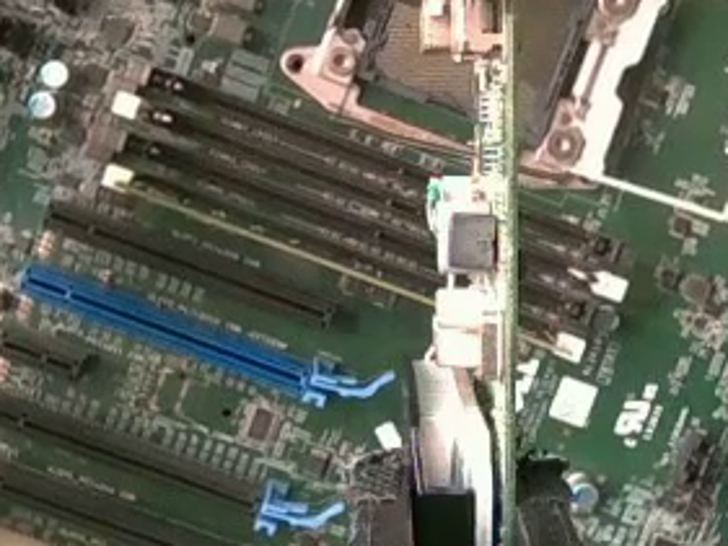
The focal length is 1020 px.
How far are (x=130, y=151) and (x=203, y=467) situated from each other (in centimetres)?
9.8

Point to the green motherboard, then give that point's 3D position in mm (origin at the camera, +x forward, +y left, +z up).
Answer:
(169,84), at (298, 57, 56)

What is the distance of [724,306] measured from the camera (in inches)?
12.26

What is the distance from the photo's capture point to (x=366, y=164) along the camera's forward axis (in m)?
0.306

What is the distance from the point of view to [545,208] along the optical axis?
1.008 ft

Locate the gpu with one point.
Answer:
[462,244]

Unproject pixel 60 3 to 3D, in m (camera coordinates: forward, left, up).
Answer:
(0.303, 0.091, 0.081)

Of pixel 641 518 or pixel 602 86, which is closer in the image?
pixel 602 86

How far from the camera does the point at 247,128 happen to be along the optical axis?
30.5 cm

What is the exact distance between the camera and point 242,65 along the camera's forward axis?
30.4 cm

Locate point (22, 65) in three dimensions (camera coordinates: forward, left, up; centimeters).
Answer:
(30.6, 10.3, 6.2)

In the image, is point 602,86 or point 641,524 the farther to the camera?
point 641,524

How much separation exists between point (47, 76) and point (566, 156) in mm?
156

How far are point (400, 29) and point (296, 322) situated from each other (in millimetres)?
93

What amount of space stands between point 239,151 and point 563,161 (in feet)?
0.317

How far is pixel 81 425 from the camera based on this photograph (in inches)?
12.46

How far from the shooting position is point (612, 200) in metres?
0.307

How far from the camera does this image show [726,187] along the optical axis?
1.007 feet
